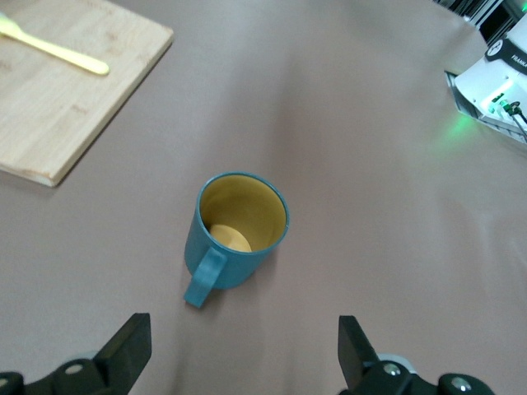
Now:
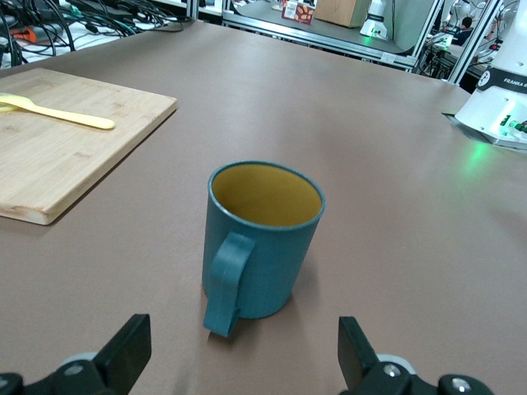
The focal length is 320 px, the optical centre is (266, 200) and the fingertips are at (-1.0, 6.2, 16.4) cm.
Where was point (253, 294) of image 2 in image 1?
[223, 279]
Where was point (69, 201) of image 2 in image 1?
[71, 162]
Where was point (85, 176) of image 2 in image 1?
[84, 137]
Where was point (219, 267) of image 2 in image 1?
[199, 275]
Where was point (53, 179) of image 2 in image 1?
[55, 140]
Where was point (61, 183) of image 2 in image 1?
[62, 144]
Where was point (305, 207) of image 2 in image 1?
[273, 220]
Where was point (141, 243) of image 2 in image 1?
[136, 211]
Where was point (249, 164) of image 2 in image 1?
[235, 175]
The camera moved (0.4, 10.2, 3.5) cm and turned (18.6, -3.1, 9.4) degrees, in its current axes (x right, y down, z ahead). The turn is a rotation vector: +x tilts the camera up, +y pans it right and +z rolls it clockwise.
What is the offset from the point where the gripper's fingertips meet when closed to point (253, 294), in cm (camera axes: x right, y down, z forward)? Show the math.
Same point in image 1: (223, 279)
Lens distortion: small
Corrected for the turn = (223, 279) rotated by (-18.6, 3.1, -9.4) degrees = (260, 408)
Shift in y = 408 - 294 = 114 px
Pixels from centre = 408 - 200 = 208 px
Depth = (focal length · move down - pixels from centre · move ahead) / shift = (320 · 10.2 - 208 · 3.5) / 114 = (3264 - 728) / 114 = 2536 / 114 = 22.2 cm
Right of the camera = (x - centre x) · depth / focal length = (253 - 266) · 22.2 / 320 = -0.9 cm
Down from the camera = (y - centre y) · depth / focal length = (294 - 200) · 22.2 / 320 = 6.5 cm
Offset = (right, down, depth) - fingertips = (-0.9, 6.5, 22.2) - (-1.0, 6.2, 16.4) = (0.1, 0.3, 5.8) cm
Would closing now pinch that exact spot? no
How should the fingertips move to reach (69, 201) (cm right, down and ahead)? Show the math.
Same point in image 1: (71, 162)
Lens distortion: small
Corrected for the turn = (71, 162) rotated by (-18.6, 3.1, -9.4) degrees = (94, 298)
Shift in y = 298 - 201 = 97 px
Pixels from centre = 298 - 200 = 98 px
Depth = (focal length · move down - pixels from centre · move ahead) / shift = (320 · 10.2 - 98 · 3.5) / 97 = (3264 - 343) / 97 = 2921 / 97 = 30.1 cm
Right of the camera ≈ -18.7 cm
Down from the camera ≈ 0.0 cm
Offset = (right, down, depth) - fingertips = (-18.7, 0.0, 30.1) - (-1.0, 6.2, 16.4) = (-17.7, -6.2, 13.7) cm
Would closing now pinch that exact spot? no
